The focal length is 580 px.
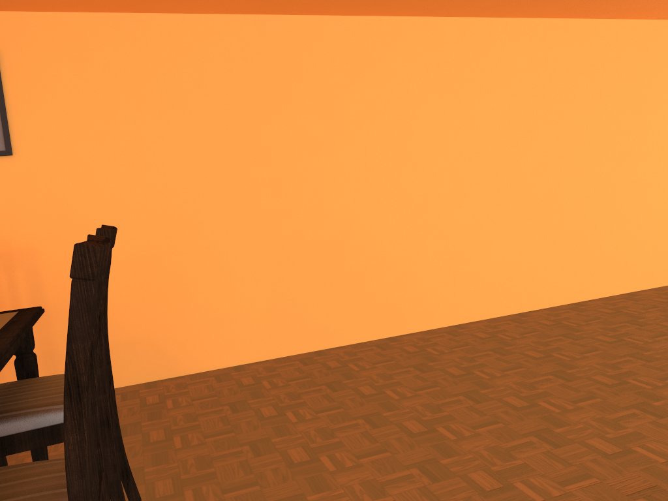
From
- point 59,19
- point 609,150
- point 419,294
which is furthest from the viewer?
point 609,150

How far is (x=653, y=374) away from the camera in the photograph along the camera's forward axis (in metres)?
2.29

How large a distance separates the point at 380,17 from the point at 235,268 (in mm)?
1512

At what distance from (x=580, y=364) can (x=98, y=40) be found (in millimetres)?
2554

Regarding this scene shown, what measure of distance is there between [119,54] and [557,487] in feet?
8.01

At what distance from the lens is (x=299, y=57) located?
2.91 meters

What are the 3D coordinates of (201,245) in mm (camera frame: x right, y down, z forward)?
(-645, -24, 2812)

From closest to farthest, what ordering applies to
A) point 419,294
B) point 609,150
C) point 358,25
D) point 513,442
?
point 513,442 < point 358,25 < point 419,294 < point 609,150

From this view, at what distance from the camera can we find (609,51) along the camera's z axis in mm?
3554

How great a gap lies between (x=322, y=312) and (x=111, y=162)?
1.27 metres

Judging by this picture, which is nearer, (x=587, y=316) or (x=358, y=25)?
(x=358, y=25)

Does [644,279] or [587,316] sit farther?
[644,279]

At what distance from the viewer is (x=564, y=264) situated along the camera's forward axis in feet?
11.7

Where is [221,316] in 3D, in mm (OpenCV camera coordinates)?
(-558, 328, 2869)

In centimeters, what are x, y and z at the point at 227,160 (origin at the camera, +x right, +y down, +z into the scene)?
(-52, -44, 283)

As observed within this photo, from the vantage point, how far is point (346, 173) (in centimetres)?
303

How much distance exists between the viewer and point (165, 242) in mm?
2754

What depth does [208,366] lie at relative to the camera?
287cm

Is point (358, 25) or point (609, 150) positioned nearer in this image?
point (358, 25)

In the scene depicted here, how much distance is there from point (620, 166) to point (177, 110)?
271cm

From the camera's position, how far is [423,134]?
317 cm

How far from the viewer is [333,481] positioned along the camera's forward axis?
5.52 feet

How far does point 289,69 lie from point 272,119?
27cm
